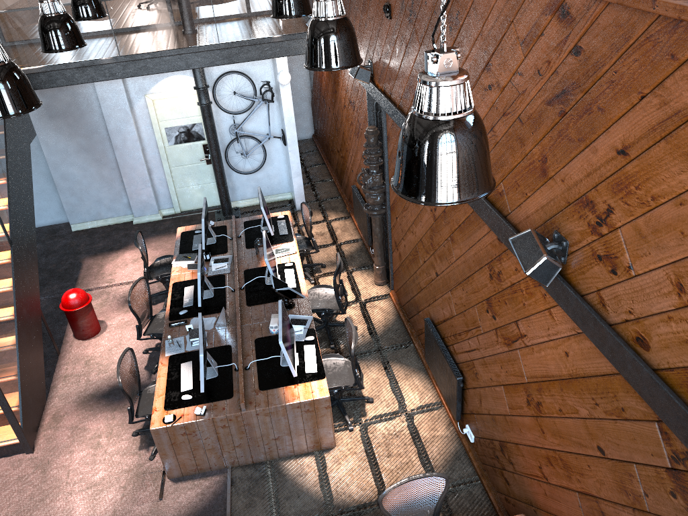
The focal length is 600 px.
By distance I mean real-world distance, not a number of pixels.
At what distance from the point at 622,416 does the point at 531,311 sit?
103 cm

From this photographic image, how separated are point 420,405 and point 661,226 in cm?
442

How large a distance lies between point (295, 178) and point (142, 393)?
17.0 ft

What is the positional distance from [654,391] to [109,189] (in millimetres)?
9927

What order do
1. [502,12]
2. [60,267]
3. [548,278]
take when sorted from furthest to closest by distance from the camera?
[60,267] → [502,12] → [548,278]

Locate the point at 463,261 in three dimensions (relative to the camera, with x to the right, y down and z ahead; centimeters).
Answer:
(106, 3, 529)

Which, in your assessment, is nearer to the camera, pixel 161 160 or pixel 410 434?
pixel 410 434

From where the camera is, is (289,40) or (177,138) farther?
(177,138)

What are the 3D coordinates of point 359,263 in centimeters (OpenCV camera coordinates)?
(23, 8, 925)

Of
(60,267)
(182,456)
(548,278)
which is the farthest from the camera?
(60,267)

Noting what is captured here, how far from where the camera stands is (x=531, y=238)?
3.53 m

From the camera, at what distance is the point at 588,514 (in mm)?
3795

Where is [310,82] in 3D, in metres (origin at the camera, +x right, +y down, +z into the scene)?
(-0.74, -3.90, 13.28)

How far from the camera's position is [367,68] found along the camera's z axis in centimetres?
732

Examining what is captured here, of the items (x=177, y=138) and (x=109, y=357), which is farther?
(x=177, y=138)

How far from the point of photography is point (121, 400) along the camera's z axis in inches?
279

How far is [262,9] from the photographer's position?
27.4 ft

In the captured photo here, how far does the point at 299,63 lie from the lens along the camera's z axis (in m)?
13.1

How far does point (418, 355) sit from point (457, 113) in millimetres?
5345

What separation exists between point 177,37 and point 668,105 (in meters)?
7.31

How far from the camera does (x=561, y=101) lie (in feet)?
10.6

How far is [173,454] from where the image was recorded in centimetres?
589

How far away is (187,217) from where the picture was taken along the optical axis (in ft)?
36.1
